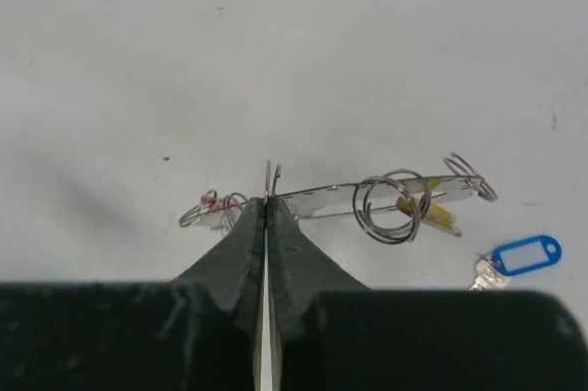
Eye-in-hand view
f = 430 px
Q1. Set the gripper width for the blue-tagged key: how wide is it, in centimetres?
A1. 2.2 centimeters

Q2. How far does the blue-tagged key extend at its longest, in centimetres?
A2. 4.8 centimeters

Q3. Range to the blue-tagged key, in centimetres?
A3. 31.1 centimeters

